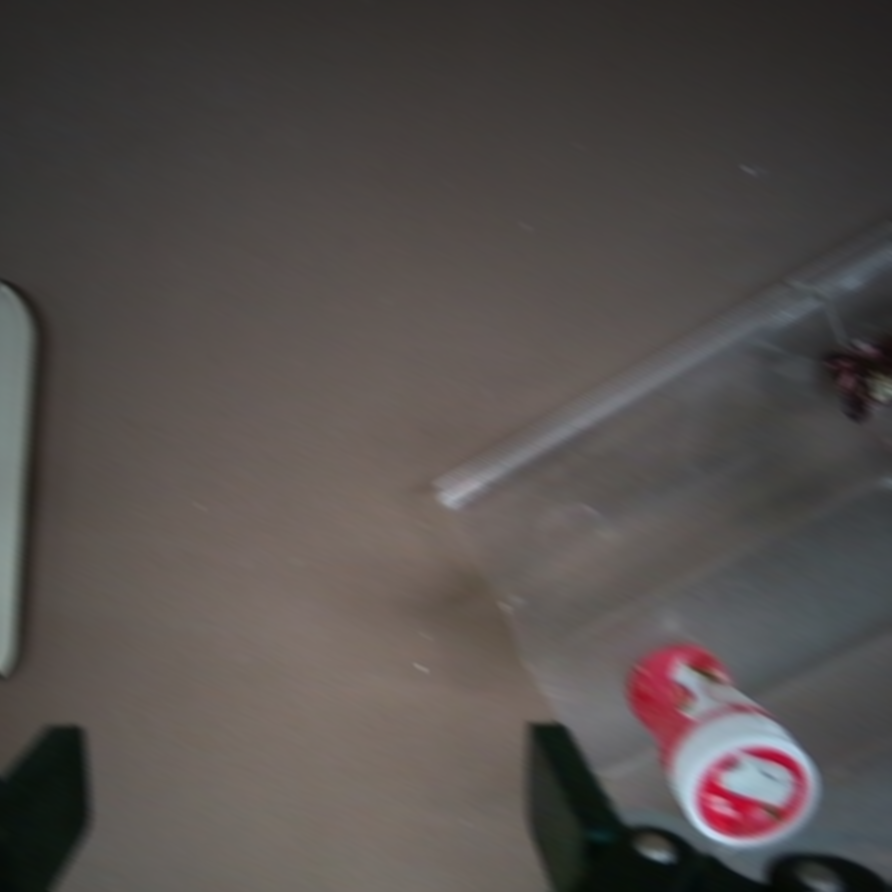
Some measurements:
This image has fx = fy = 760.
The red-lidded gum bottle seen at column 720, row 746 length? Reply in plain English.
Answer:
The estimate for the length of the red-lidded gum bottle seen at column 720, row 746 is 9.9cm.
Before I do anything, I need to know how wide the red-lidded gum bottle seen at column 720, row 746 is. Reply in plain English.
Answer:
The span of the red-lidded gum bottle seen at column 720, row 746 from edge to edge is 5.2cm.
